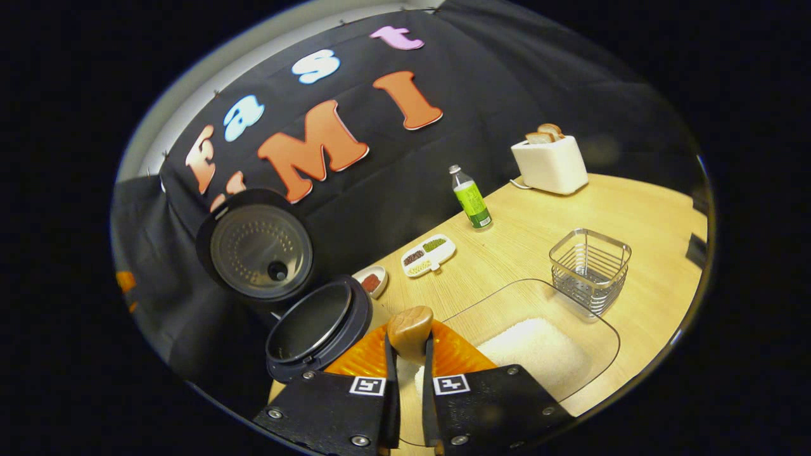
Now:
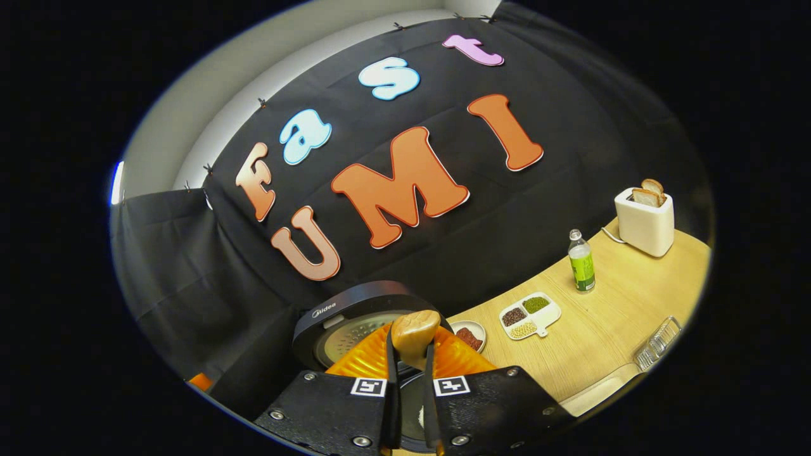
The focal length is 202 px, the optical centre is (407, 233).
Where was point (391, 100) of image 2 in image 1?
[312, 83]
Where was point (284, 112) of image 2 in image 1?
[230, 99]
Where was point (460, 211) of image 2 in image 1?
[362, 165]
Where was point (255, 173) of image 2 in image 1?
[201, 151]
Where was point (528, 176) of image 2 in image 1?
[427, 134]
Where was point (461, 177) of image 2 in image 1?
[362, 137]
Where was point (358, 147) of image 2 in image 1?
[282, 120]
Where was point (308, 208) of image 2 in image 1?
[239, 173]
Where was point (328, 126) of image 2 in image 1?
[262, 107]
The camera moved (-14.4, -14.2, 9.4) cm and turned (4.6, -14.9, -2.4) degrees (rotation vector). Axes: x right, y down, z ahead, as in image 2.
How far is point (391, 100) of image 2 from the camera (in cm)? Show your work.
In image 1: (312, 83)
Lens distortion: too large to triangulate
Estimated depth ≈ 53.8 cm
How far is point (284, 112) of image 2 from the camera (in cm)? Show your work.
In image 1: (230, 99)
Lens distortion: too large to triangulate
Estimated depth ≈ 58.3 cm
